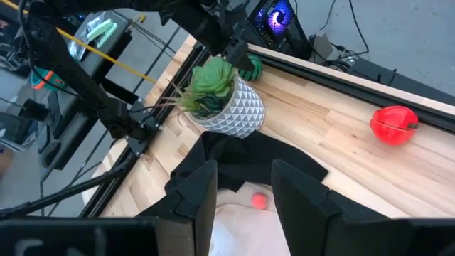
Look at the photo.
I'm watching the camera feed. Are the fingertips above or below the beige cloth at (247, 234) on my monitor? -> Above
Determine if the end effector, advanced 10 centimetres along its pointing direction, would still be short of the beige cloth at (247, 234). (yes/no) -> Yes
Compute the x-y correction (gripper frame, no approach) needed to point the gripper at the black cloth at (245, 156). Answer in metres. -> 0.029 metres to the right, 0.166 metres down
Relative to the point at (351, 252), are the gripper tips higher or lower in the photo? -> Higher
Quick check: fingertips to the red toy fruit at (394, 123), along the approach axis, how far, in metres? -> 0.226 metres
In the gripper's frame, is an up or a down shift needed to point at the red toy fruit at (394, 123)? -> Down
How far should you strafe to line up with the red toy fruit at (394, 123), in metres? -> 0.238 metres to the right
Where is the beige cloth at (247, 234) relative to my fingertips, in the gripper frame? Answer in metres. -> 0.029 metres to the right, 0.293 metres down, 0.251 metres forward
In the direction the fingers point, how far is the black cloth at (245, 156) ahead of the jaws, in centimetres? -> 33.5 centimetres
